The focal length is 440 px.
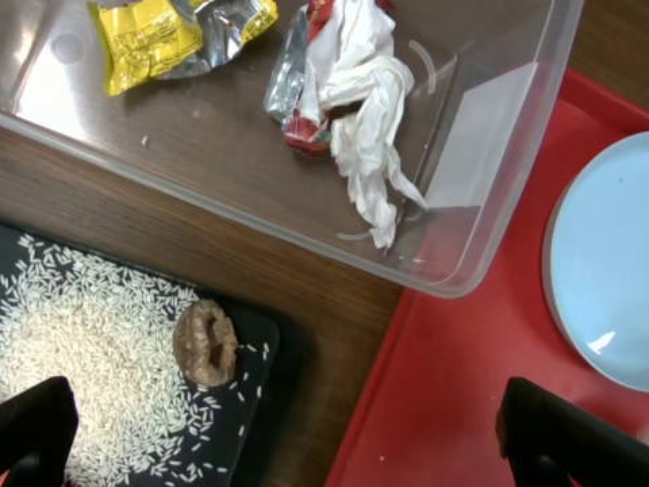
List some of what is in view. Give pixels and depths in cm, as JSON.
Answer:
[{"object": "red-white wrapper", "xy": [304, 133], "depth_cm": 25.3}, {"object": "yellow wrapper", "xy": [150, 33], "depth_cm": 24.4}]

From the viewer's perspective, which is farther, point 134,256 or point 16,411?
point 134,256

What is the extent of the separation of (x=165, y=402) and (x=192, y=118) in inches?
7.11

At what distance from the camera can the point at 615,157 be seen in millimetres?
336

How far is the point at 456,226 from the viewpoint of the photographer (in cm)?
23.7

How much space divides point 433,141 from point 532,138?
0.10 m

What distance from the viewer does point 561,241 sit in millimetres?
332

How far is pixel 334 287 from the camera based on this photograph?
29.6cm

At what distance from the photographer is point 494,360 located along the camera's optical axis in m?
0.32

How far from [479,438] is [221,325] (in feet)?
0.66

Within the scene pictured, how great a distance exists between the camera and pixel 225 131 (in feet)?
0.92

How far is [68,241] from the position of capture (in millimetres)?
254

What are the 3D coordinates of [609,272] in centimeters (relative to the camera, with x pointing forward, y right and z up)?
(34.1, 21.1, -2.2)

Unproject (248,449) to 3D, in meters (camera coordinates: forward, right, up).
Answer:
(0.283, -0.050, -0.135)

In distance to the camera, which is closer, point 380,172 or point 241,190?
point 380,172

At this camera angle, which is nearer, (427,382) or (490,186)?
(490,186)

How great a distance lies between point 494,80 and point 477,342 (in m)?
0.17

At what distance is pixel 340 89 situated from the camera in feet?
0.80
